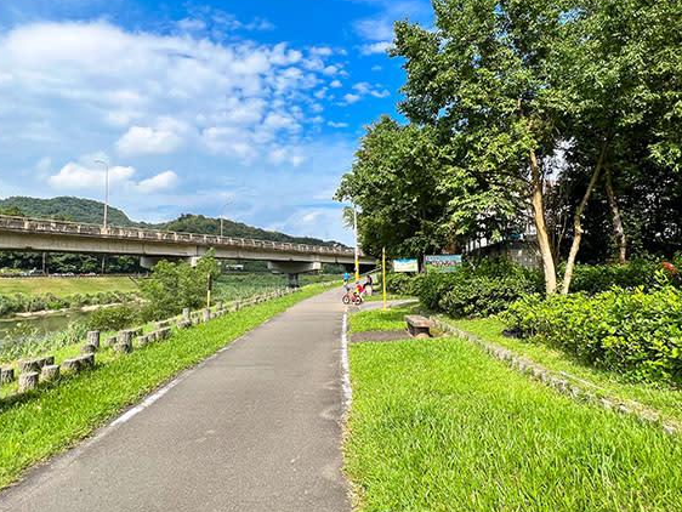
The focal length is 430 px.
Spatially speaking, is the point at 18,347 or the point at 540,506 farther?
the point at 18,347

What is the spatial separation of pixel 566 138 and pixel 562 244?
1127 centimetres

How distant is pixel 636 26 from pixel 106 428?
42.2ft

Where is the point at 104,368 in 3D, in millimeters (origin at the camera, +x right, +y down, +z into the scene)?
(-4465, 2091, 7830)

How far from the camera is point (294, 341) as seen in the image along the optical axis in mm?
12155

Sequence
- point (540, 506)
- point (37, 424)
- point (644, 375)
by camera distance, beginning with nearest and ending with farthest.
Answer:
point (540, 506) → point (37, 424) → point (644, 375)

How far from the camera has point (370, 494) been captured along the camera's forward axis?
3585 millimetres

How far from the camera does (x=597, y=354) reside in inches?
287

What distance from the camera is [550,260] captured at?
1213cm

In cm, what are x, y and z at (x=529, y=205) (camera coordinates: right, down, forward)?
(536, -150, 1291)

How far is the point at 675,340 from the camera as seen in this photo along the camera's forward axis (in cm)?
563

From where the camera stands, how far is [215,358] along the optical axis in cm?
965

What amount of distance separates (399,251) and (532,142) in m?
18.4

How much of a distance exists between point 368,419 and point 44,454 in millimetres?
3506

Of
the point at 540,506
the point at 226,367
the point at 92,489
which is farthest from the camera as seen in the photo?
the point at 226,367

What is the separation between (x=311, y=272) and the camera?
2402 inches

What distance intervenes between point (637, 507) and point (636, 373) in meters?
3.73

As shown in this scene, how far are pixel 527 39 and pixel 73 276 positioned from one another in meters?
64.3

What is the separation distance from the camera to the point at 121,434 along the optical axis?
4.97 meters

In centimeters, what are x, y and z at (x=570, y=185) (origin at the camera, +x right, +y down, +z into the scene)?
(835, -268, 1654)

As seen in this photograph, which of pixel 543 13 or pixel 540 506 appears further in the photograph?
pixel 543 13

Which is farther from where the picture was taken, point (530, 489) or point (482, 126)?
point (482, 126)

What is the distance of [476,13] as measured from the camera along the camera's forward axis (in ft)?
38.7
